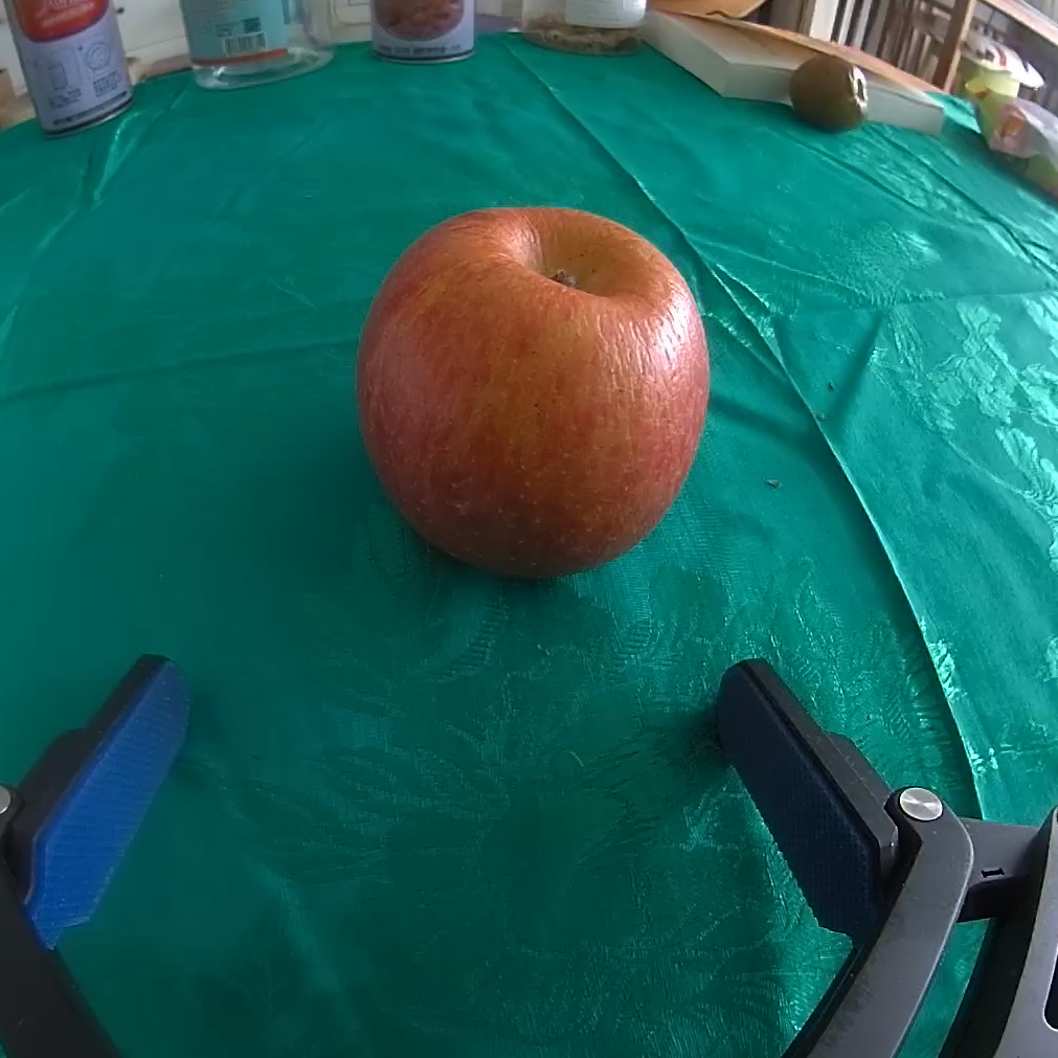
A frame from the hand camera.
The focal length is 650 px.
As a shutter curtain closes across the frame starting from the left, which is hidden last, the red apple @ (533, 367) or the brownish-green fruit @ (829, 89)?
The brownish-green fruit
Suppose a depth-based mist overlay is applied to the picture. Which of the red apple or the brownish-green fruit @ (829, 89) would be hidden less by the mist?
The red apple
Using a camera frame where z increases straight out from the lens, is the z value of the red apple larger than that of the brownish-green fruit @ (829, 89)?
No
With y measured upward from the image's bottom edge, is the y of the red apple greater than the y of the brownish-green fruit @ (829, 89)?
No
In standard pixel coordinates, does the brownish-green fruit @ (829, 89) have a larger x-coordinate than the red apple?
Yes
